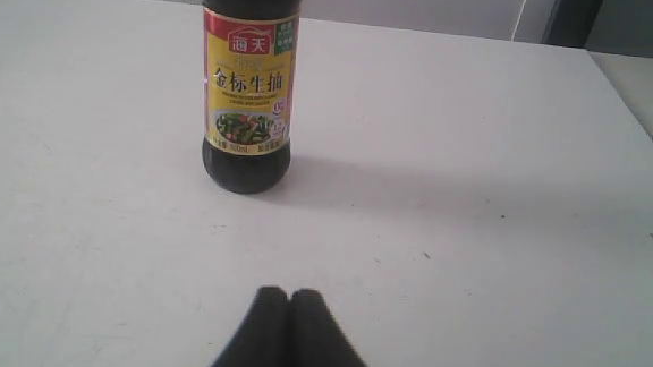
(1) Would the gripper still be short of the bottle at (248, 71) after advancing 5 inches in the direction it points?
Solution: Yes.
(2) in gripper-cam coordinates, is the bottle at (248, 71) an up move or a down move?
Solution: Up.
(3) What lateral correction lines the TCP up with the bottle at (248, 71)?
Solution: Left: 0.8 inches.
